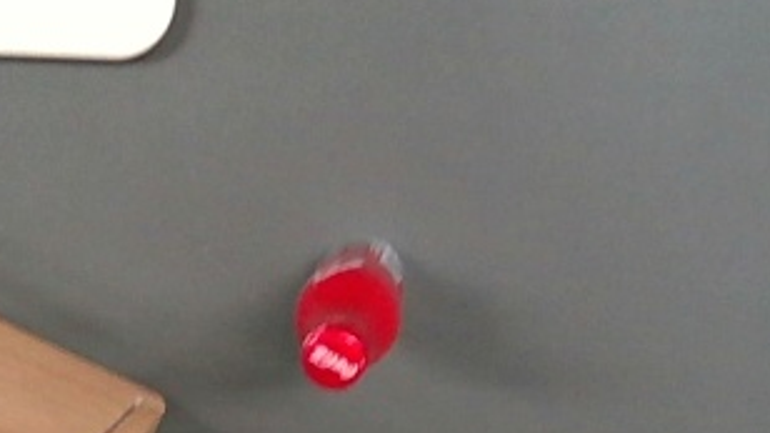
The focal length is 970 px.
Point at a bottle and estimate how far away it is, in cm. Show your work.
Location: (351, 299)
Edges: (296, 315), (401, 315)
Apparent size = 401 - 296 = 105 px
Physical size ~ 5.3 cm
Depth = focal length * physical size / apparent size = 970 * 5.3 / 105 = 49.0 cm
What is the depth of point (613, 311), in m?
0.585
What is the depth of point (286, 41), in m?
0.547
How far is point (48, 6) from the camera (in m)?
0.539
